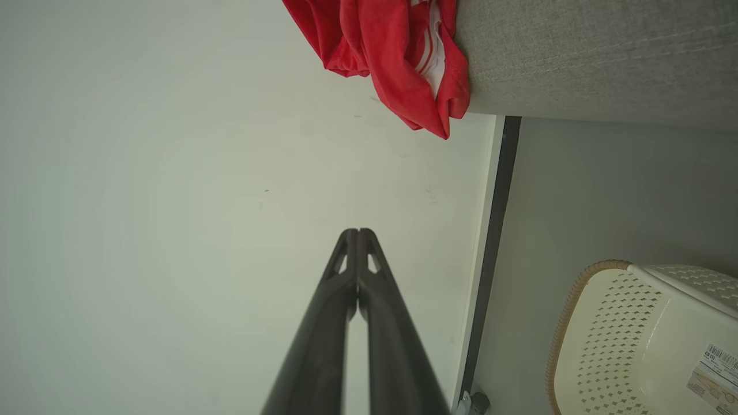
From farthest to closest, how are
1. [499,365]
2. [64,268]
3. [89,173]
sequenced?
[499,365], [64,268], [89,173]

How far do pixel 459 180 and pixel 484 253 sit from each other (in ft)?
0.729

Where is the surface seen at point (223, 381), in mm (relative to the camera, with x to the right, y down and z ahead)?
(-456, 480, 870)

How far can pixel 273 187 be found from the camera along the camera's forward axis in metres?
0.634

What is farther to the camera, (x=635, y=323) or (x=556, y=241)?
(x=556, y=241)

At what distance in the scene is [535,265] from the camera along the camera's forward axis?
650 mm

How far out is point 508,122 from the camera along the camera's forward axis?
61.8 cm

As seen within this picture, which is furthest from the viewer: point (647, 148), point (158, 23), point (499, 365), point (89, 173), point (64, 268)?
point (499, 365)

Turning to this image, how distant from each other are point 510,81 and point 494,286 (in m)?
0.693

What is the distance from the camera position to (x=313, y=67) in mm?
541

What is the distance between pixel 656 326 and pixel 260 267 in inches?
30.39

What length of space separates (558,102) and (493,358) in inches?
32.51

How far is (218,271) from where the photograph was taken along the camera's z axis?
0.706m

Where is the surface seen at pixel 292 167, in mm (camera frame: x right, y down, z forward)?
(-169, -134, 620)

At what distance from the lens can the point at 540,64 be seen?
185mm

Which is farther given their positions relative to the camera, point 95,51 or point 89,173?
point 89,173

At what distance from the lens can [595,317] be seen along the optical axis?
0.398 m

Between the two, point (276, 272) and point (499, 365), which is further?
point (499, 365)

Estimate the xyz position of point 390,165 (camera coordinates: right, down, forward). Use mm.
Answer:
(48, -144, 641)

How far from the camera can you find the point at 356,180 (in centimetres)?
64.9

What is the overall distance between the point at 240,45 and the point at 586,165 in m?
0.664

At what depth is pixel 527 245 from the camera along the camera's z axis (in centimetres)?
67.1

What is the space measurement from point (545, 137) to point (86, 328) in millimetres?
1222
